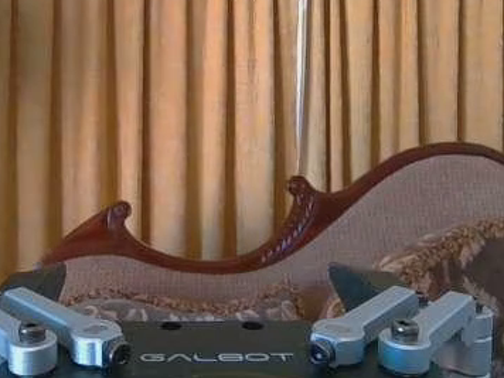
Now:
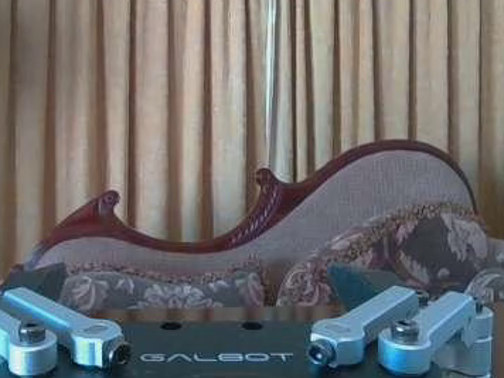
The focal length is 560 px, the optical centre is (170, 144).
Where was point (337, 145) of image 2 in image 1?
[376, 147]
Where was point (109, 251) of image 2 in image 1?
[119, 273]
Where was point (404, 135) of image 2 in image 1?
[452, 136]
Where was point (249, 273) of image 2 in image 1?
[283, 301]
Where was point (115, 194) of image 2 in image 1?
[126, 206]
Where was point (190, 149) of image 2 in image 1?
[211, 151]
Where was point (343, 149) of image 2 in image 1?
[384, 152]
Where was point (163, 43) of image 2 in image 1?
[181, 32]
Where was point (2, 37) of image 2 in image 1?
[1, 27]
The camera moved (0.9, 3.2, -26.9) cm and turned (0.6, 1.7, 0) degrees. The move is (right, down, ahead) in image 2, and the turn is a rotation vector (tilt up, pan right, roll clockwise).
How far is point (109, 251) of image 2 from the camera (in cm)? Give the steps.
Same point in image 1: (119, 273)
Lens distortion: small
Without the rotation = (119, 273) rotated by (-0.6, -1.7, 0) degrees = (102, 280)
Disparity in y = 280 − 251 = 29 px
Pixels from centre = 280 − 144 = 136 px
Depth = (focal length × move down − pixels from centre × move ahead) ÷ disparity = (560 × 3.2 − 136 × (-26.9)) ÷ 29 = (1792 − (-3658.4)) ÷ 29 = 5450.4 ÷ 29 = 187.9 cm
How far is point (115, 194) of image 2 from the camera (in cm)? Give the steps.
Same point in image 1: (126, 206)
Lens distortion: small
Without the rotation = (126, 206) rotated by (-0.6, -1.7, 0) degrees = (109, 212)
Disparity in y = 212 − 194 = 18 px
Pixels from centre = 212 − 144 = 68 px
Depth = (focal length × move down − pixels from centre × move ahead) ÷ disparity = (560 × 3.2 − 68 × (-26.9)) ÷ 18 = (1792 − (-1829.2)) ÷ 18 = 3621.2 ÷ 18 = 201.2 cm
